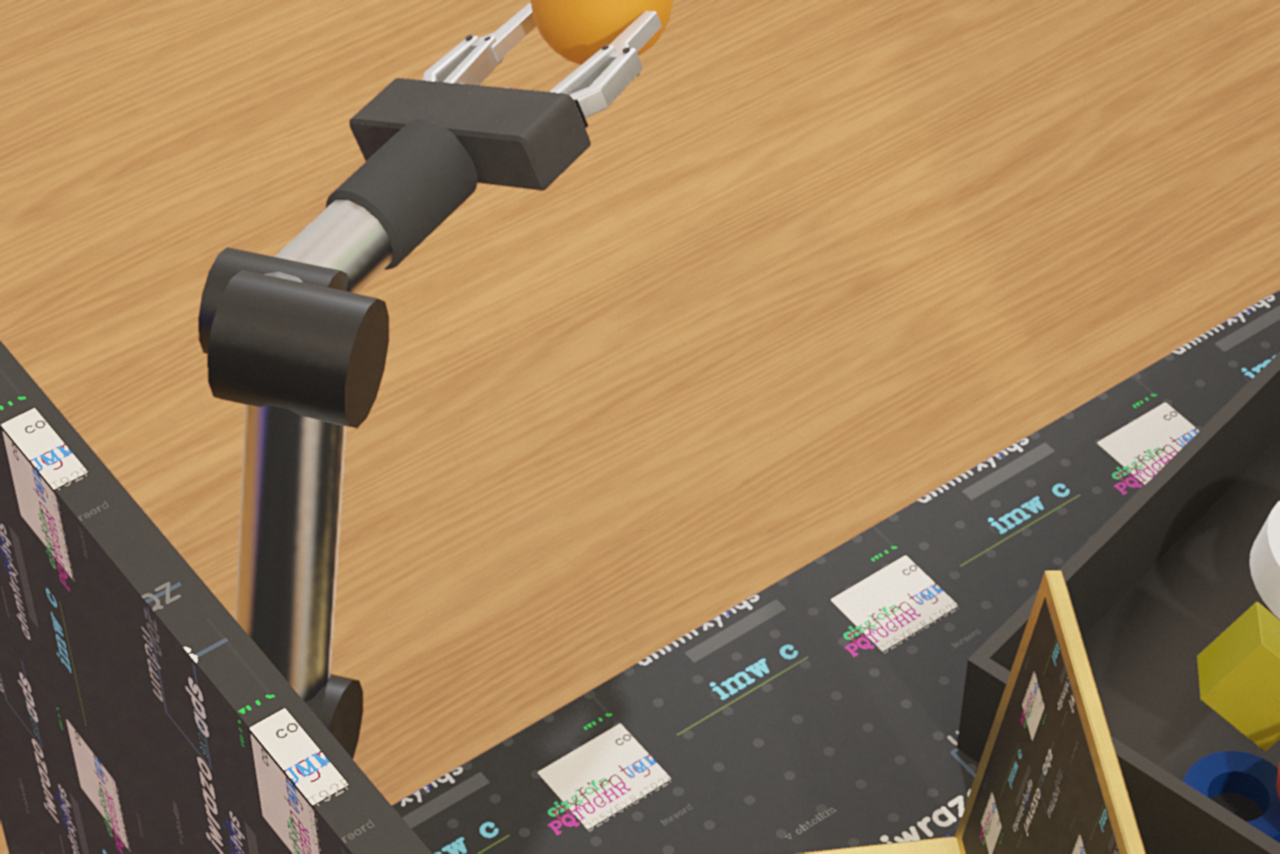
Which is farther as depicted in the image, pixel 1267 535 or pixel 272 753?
pixel 1267 535

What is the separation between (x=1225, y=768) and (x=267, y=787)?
2.354 feet

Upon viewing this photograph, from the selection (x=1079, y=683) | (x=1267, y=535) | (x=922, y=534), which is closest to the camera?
(x=1079, y=683)

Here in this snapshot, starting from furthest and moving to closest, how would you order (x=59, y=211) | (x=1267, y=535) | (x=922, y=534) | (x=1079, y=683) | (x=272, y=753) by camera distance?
1. (x=59, y=211)
2. (x=922, y=534)
3. (x=1267, y=535)
4. (x=1079, y=683)
5. (x=272, y=753)

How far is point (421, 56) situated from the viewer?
3.318m

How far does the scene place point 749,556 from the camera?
9.304 feet

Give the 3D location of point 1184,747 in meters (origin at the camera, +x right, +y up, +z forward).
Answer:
(0.287, -0.169, 1.617)

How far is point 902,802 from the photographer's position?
159.7cm

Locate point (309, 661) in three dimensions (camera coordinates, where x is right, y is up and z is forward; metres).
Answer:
(-0.148, -0.105, 1.377)

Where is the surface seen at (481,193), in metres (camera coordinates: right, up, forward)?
(-0.164, 0.241, 3.170)

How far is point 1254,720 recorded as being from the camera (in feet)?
5.079

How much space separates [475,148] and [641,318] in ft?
4.628

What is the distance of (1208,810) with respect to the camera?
1501 mm

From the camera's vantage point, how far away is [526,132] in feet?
5.294

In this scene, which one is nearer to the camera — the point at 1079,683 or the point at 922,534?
the point at 1079,683

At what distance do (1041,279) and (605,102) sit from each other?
4.900ft

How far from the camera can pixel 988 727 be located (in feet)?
5.211

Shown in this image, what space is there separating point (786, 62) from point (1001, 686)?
183.1 centimetres

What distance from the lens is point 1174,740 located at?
5.316 ft

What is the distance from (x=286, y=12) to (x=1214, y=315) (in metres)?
1.067

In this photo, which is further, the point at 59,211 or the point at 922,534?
the point at 59,211

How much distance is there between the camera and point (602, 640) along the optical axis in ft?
9.080

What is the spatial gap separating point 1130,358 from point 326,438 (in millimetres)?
1794
